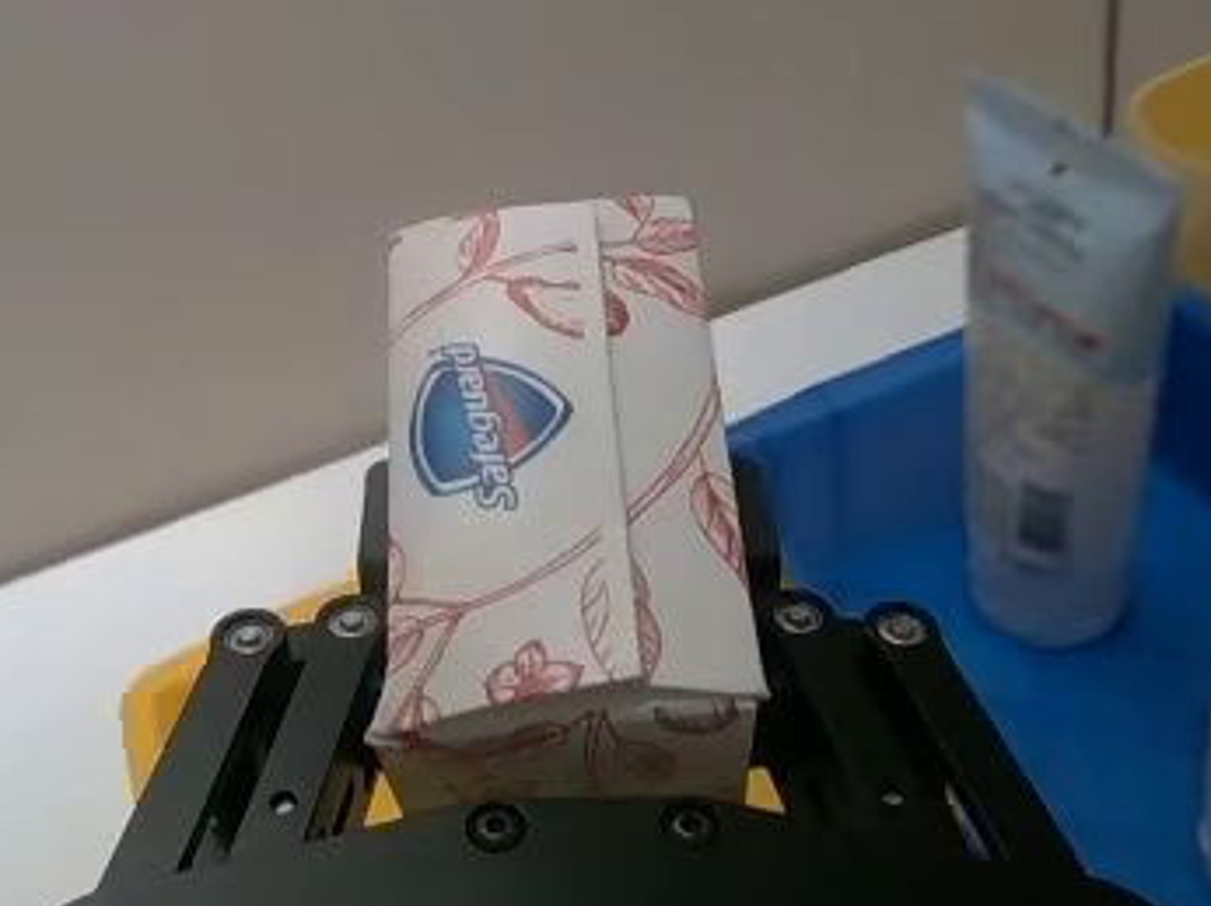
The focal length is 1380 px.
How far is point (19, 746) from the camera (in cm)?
48.7
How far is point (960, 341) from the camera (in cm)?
46.5
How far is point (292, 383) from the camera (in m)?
0.549
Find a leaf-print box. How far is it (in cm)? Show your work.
Pixel: (572, 638)
Edge pixels: (389, 506), (728, 495)
Apparent span = sqrt((728 - 389)^2 + (506 - 495)^2) = 339 px
True span: about 3.6 cm
Distance = focal length * true span / apparent span = 1380 * 3.6 / 339 = 14.7 cm
